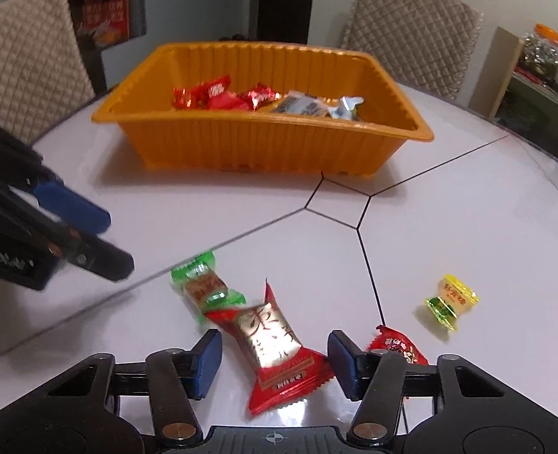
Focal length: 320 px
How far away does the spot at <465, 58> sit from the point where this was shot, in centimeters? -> About 83 cm.
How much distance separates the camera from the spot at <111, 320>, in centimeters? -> About 18 cm.
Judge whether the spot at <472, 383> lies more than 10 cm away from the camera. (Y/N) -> N.
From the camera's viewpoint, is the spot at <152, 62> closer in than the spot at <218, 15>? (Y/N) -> Y.
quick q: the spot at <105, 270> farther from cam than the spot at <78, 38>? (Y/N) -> N.
